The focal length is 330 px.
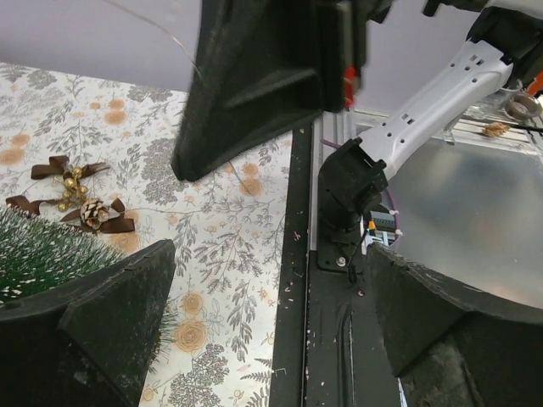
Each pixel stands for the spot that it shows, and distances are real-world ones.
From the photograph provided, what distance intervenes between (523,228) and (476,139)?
234 mm

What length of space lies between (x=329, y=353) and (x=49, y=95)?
0.695 metres

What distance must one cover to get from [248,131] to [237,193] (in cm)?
40.9

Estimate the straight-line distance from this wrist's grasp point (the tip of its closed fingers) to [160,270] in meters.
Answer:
0.047

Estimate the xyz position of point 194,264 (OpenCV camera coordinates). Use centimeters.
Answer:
(-11.3, 8.3, 47.9)

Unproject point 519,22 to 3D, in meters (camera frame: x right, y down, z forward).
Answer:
(0.282, -0.210, 0.374)

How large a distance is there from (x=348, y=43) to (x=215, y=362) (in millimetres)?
384

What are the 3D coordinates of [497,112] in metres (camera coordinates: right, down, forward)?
(0.555, -0.233, 0.807)

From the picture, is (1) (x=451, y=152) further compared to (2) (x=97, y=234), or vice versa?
(1) (x=451, y=152)

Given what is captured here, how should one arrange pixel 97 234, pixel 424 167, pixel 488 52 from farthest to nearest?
1. pixel 424 167
2. pixel 97 234
3. pixel 488 52

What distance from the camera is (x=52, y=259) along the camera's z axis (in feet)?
0.631

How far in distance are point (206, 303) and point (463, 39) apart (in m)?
0.651

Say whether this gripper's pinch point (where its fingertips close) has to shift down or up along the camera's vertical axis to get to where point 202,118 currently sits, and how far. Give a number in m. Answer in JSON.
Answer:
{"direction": "up", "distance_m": 0.056}

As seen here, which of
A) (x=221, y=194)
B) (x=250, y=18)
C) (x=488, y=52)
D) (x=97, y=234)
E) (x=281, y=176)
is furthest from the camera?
(x=281, y=176)

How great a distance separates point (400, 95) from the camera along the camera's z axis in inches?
28.07

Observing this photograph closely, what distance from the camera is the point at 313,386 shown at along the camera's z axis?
1.324 feet

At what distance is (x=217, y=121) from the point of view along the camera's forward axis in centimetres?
14.2

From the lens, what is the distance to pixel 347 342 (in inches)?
17.26

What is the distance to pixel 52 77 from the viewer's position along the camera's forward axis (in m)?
0.679

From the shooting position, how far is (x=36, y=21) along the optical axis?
0.651 metres

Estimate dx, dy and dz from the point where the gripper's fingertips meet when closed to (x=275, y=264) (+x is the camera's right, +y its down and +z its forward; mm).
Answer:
(6, 68, 345)

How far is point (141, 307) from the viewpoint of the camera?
0.373 ft

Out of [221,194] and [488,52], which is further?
[221,194]

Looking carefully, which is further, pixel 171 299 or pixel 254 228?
pixel 254 228

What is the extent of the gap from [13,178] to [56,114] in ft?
0.524

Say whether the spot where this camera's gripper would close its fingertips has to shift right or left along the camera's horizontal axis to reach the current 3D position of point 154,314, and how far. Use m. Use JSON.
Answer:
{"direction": "left", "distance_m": 0.043}

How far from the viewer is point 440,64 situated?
651 mm
